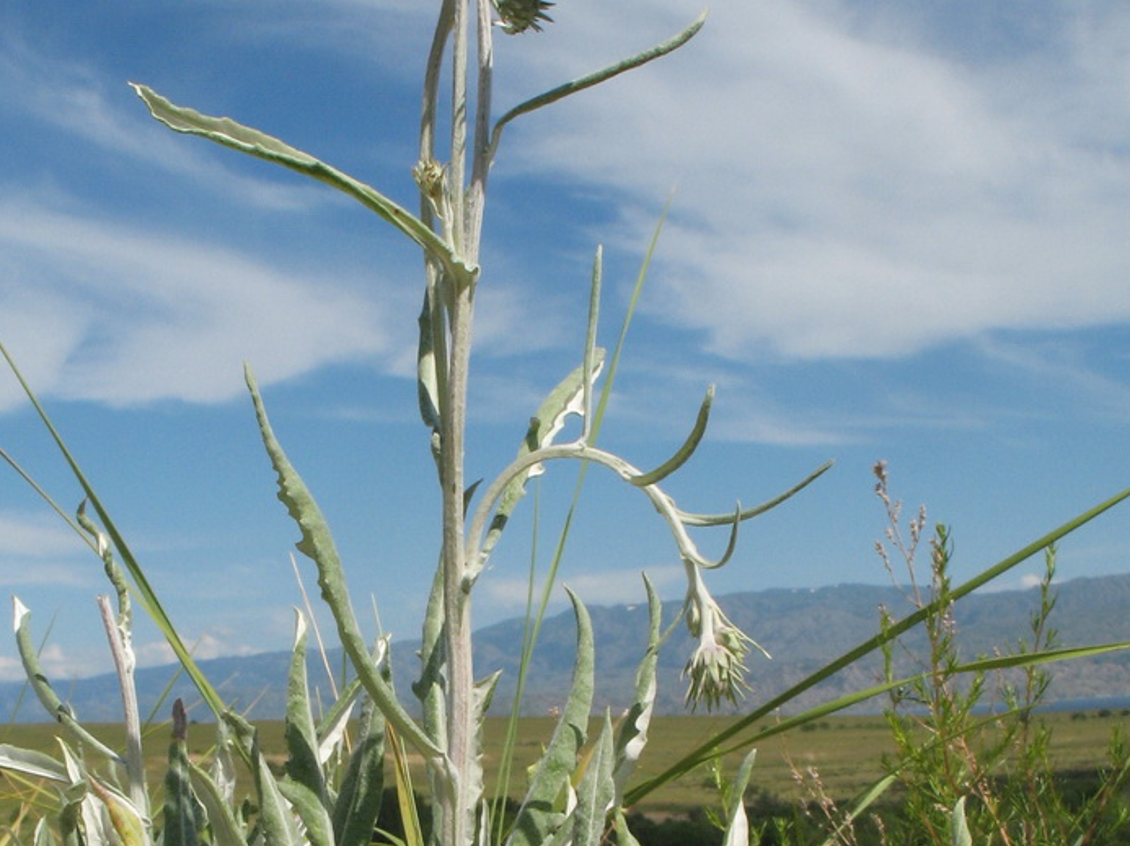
Find the depth of the narrow green leaf at (331, 579).

43.9 centimeters.

